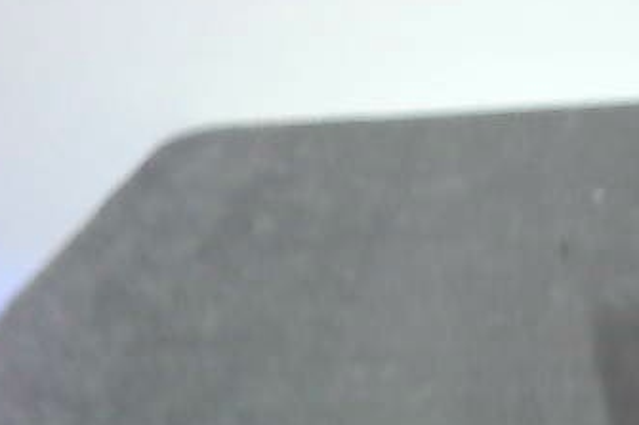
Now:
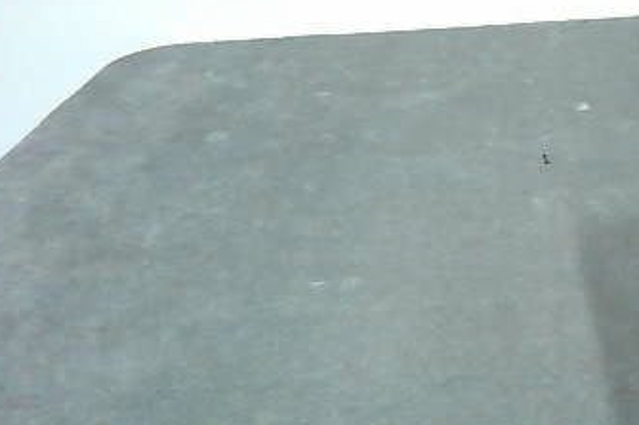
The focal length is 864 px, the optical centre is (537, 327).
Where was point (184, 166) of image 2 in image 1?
[233, 253]
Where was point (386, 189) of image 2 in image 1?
[418, 278]
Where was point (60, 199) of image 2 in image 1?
[122, 285]
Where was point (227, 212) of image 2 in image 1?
[276, 300]
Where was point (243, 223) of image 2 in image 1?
[290, 312]
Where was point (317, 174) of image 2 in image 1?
[355, 262]
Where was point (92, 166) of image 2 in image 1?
[150, 252]
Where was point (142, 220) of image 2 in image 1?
[198, 307]
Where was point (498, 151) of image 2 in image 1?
[520, 240]
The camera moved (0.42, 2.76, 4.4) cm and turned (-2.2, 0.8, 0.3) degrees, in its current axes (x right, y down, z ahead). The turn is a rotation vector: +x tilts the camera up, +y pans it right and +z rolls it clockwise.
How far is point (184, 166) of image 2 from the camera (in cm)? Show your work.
In image 1: (233, 253)
Lens distortion: small
With the camera's turn undone = (233, 253) rotated by (2.2, -0.8, -0.3) degrees = (218, 221)
Parallax in y = 221 - 166 = 55 px
Pixels from centre = 221 - 327 = -106 px
Depth = (focal length * move down - pixels from centre * move ahead) / parallax = (864 * 2.76 - (-106) * 4.4) / 55 = (2384.64 - (-466.4)) / 55 = 2851.04 / 55 = 51.8 cm
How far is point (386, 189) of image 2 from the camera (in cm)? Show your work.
In image 1: (418, 278)
Lens distortion: small
With the camera's turn undone = (418, 278) rotated by (2.2, -0.8, -0.3) degrees = (405, 245)
Parallax in y = 245 - 189 = 56 px
Pixels from centre = 245 - 327 = -82 px
Depth = (focal length * move down - pixels from centre * move ahead) / parallax = (864 * 2.76 - (-82) * 4.4) / 56 = (2384.64 - (-360.8)) / 56 = 2745.44 / 56 = 49.0 cm
